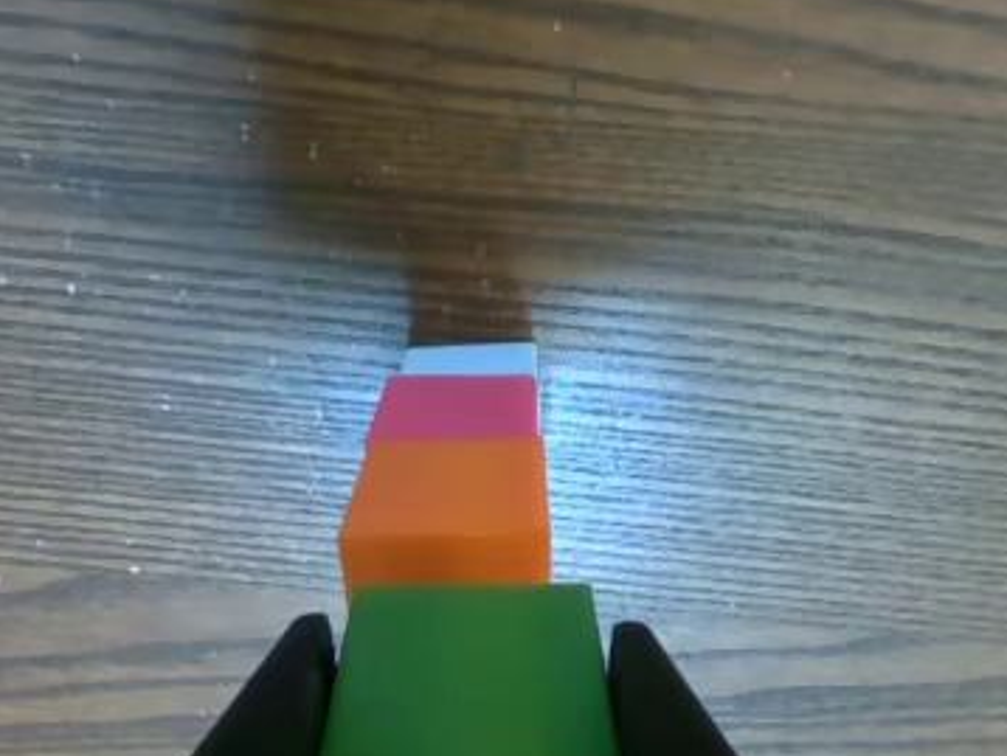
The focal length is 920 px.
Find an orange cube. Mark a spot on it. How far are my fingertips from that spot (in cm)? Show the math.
Where the fingertips would meet: at (485, 672), depth ~ 9.9 cm
Orange cube: at (443, 518), depth ~ 11.4 cm
Ahead = object depth - fingertip depth = 11.4 - 9.9 = 1.5 cm
Right of the fingertips ~ -0.5 cm
Down from the fingertips ~ -1.5 cm
Straight-line distance = sqrt(ahead**2 + right**2 + down**2) = sqrt(1.5**2 + (-0.5)**2 + (-1.5)**2) = 2.2 cm
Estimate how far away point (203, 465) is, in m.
0.194
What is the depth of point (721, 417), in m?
0.187
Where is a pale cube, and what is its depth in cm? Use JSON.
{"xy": [473, 358], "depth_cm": 17.4}
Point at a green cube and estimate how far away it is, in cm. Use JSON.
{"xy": [462, 689], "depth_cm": 8.3}
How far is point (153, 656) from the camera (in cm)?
21.2
